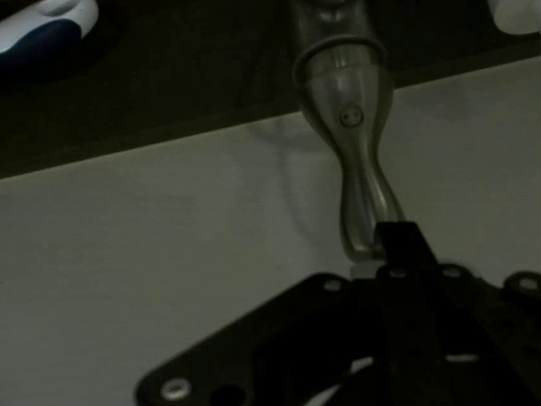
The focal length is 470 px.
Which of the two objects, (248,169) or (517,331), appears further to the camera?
(248,169)

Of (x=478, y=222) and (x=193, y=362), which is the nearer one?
(x=193, y=362)

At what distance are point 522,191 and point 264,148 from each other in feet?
0.625

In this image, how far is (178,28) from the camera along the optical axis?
36.7 centimetres

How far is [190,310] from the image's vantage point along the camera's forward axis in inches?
13.95

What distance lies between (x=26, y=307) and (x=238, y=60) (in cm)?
24.6

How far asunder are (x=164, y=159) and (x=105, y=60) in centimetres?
8.9

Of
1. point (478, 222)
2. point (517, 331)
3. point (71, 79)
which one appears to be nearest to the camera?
point (517, 331)

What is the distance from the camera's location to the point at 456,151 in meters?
0.328

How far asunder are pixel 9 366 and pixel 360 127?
1.056 ft

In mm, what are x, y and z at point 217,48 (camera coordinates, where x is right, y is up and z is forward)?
(-39, 117, 359)

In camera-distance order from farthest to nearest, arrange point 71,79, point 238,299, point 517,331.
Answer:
point 71,79 → point 238,299 → point 517,331

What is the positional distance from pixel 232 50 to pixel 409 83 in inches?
5.27

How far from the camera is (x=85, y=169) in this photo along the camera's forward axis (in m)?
0.380

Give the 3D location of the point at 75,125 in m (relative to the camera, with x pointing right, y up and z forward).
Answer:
(-0.148, 0.059, 0.375)

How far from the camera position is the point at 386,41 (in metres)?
0.328

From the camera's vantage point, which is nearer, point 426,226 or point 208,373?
point 208,373

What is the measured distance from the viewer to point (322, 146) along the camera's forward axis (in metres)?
0.347

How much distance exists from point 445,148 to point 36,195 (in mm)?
315

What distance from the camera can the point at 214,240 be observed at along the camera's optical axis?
356mm

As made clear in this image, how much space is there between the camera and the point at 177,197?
364mm

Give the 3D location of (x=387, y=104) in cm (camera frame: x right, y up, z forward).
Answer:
(5.6, 4.7, 22.0)

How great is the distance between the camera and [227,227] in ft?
1.165
